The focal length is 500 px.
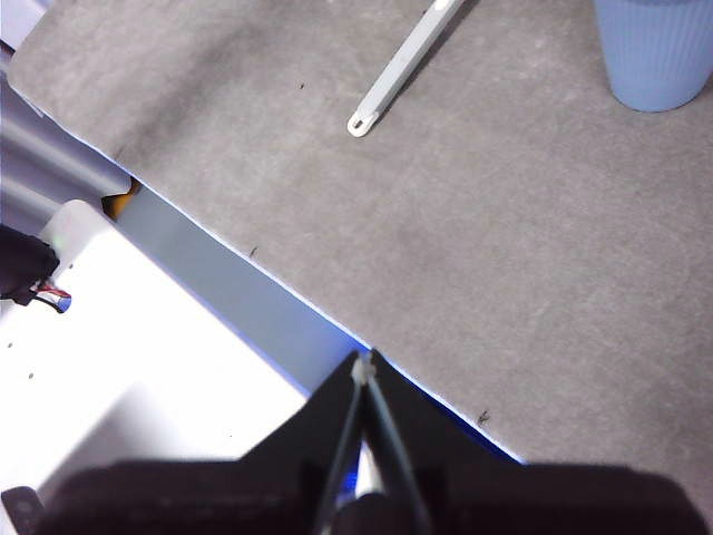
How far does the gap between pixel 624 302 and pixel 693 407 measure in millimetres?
64

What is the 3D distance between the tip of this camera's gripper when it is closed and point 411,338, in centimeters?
20.7

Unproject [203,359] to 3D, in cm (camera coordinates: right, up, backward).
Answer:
(-12.7, -7.3, -39.4)

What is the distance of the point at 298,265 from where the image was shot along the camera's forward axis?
392 mm

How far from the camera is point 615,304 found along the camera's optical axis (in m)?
0.295

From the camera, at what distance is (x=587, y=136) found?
1.101 feet

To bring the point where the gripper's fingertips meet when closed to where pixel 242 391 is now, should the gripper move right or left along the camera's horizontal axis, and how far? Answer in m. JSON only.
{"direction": "left", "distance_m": 0.092}

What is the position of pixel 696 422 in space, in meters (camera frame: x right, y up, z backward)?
(0.172, -0.082, -0.262)

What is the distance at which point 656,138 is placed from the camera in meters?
0.318

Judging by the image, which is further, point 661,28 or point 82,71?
point 82,71

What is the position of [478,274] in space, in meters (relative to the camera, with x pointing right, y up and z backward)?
(0.075, -0.006, -0.333)

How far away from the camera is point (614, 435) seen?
0.274 metres

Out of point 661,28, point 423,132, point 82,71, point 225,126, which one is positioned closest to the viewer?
point 661,28

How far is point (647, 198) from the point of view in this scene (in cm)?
30.8

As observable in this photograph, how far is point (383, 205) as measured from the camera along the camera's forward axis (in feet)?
1.246

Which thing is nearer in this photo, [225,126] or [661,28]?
[661,28]

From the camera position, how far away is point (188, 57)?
53.4 centimetres

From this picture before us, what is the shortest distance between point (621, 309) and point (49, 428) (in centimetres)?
45.2

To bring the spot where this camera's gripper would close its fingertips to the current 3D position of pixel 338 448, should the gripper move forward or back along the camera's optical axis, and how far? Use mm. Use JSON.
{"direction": "back", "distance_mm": 48}

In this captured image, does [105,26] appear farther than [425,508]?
Yes

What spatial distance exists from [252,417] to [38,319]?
261 millimetres

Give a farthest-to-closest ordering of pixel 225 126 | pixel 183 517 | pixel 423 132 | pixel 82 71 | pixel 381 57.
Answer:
pixel 82 71 → pixel 225 126 → pixel 381 57 → pixel 423 132 → pixel 183 517

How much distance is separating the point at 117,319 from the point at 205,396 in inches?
4.78

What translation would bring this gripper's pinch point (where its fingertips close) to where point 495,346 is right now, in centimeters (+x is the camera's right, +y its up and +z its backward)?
(8.1, -2.4, -18.0)

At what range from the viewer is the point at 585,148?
13.12 inches

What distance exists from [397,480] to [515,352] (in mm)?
237

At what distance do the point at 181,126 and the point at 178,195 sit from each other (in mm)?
80
